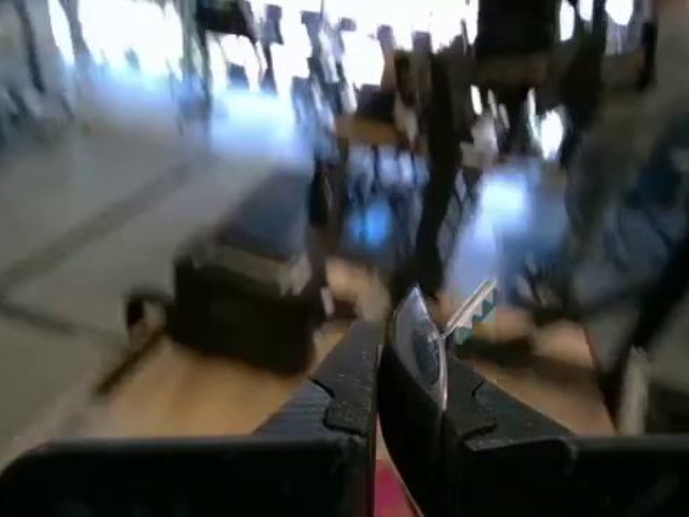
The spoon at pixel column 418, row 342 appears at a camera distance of 9.1 cm.
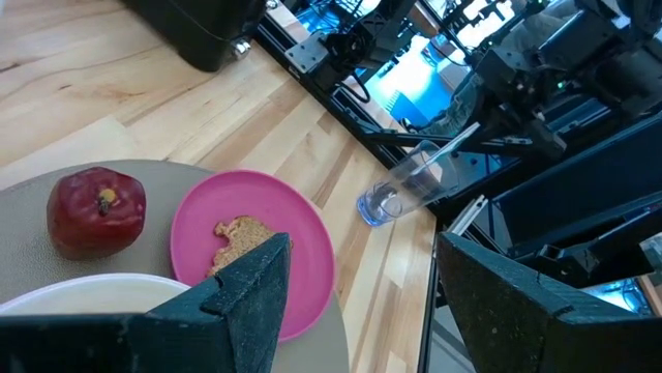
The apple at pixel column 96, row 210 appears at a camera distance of 23.3 cm.
